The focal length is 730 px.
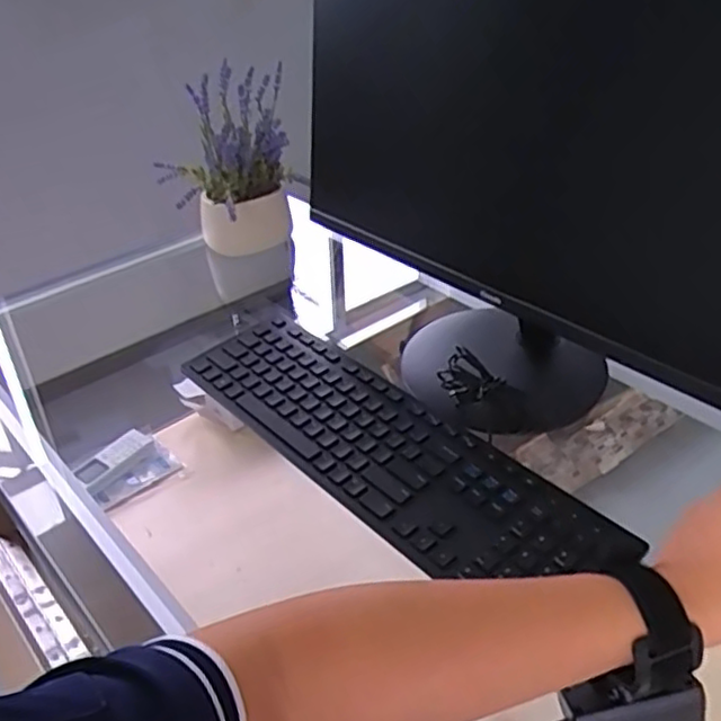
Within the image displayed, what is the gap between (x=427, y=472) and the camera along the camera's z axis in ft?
1.960

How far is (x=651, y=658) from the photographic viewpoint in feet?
1.133

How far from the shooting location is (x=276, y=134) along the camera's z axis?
1.050 metres

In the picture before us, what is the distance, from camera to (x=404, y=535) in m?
0.551

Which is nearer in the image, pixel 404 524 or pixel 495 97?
pixel 404 524

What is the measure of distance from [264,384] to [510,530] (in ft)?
0.930

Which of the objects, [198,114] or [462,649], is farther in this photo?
[198,114]

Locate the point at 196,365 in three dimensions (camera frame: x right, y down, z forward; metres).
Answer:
(-0.167, 0.005, 0.744)

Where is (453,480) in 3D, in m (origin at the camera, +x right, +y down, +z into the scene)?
(0.074, 0.096, 0.585)

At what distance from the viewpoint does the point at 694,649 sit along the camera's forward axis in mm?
352

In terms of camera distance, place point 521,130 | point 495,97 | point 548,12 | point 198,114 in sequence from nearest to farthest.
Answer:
point 198,114 < point 548,12 < point 495,97 < point 521,130

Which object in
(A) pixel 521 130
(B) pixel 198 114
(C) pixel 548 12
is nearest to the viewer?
(B) pixel 198 114

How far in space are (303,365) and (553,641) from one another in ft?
1.422

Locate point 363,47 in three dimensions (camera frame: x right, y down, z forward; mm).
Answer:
(4, -395, 923)

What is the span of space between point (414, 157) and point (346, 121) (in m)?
0.196

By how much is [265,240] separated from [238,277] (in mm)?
104

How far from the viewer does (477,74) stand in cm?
119.5

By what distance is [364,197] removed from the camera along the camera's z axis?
1.272 m

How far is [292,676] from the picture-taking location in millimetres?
322

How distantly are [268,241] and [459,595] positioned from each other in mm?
727

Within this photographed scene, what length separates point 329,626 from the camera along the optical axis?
0.332m

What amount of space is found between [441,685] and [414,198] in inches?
43.02
